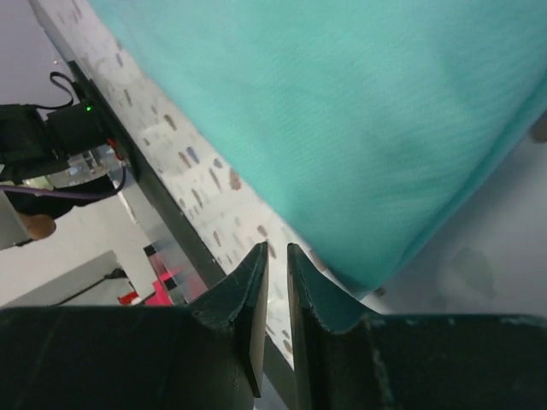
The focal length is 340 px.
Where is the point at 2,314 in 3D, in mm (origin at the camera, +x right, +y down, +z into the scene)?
(-29, 11, 34)

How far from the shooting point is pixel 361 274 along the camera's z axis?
114 mm

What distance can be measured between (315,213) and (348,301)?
0.044 metres

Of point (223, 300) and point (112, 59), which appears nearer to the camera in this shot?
point (223, 300)

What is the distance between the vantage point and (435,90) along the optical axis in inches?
2.65

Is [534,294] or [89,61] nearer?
[534,294]

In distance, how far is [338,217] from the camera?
110 mm

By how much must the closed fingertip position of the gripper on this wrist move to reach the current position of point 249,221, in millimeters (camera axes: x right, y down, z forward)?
(-17, -11, 59)

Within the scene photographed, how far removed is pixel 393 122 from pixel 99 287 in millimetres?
2807

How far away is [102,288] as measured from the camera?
96.95 inches

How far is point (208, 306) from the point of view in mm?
79

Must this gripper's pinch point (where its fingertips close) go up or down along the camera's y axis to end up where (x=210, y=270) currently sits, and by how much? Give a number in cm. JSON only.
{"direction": "down", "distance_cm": 5.0}

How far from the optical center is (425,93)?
0.069 m

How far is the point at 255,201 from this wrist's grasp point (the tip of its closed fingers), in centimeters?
4.4

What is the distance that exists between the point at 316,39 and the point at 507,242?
6.9 cm

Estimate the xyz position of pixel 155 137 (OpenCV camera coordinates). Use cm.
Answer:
(-11.4, -6.7, 30.8)

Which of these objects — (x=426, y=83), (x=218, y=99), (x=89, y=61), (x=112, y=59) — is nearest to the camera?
(x=426, y=83)

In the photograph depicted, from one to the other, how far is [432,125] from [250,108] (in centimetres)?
7.5

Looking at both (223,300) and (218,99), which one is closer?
(223,300)

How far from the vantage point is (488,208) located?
7.5 cm

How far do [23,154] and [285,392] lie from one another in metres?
0.409

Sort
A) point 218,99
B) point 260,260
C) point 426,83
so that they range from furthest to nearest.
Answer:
point 218,99 → point 260,260 → point 426,83

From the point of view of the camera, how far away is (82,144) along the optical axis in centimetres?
44.9

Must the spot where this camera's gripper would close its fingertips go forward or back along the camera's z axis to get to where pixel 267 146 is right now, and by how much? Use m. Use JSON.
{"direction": "back", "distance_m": 0.020}

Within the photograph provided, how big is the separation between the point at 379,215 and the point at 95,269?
2710 mm

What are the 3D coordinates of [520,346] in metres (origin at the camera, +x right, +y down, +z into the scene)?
(0.023, 0.013, 0.032)

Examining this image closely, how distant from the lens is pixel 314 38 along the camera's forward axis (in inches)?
3.52
